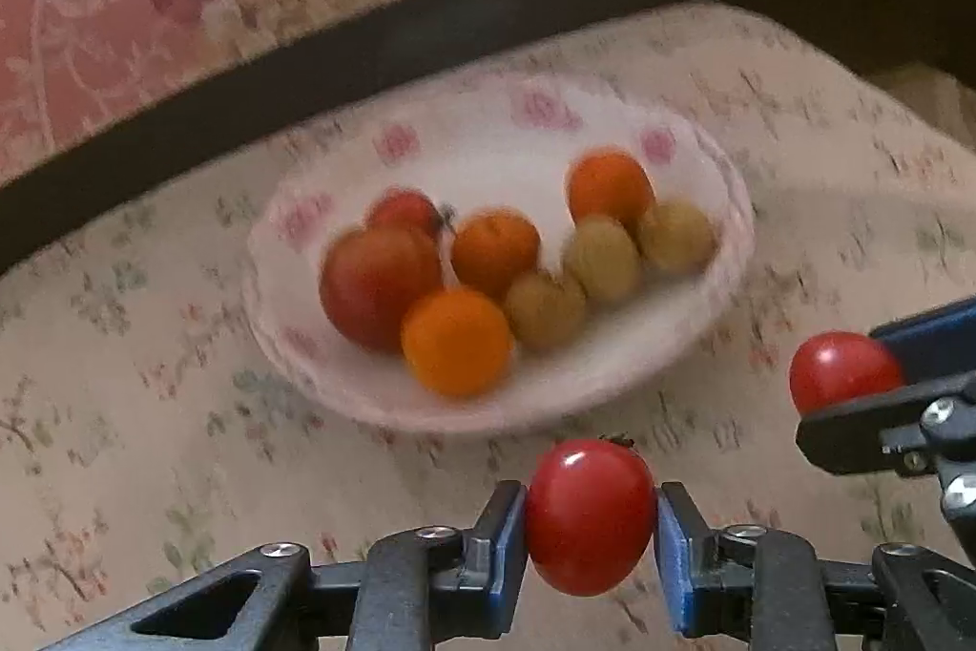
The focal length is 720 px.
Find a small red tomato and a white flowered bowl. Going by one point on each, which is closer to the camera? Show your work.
Small red tomato: at (589, 515), depth ≈ 13.2 cm
White flowered bowl: at (499, 140), depth ≈ 30.4 cm
Depths: 13.2 < 30.4
Closer: small red tomato
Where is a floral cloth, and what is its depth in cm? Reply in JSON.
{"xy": [91, 433], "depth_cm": 22.6}
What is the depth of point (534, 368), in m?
0.23
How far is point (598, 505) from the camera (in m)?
0.13
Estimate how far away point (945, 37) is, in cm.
57.2
